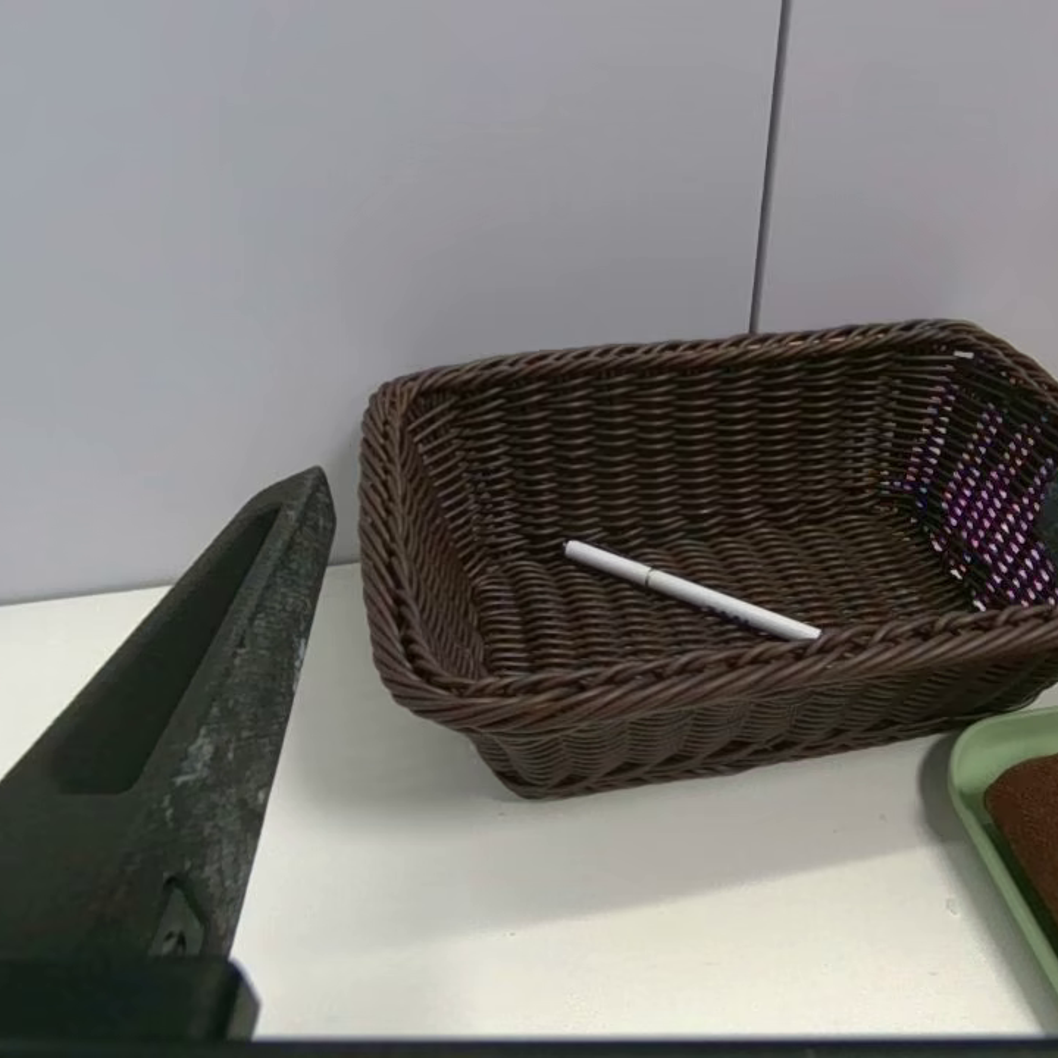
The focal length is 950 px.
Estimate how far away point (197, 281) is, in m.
0.39
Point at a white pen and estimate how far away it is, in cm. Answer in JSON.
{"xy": [592, 556], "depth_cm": 45.8}
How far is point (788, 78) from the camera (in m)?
0.38
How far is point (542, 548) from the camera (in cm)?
46.9
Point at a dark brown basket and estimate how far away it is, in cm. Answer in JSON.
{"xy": [816, 468], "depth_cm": 48.2}
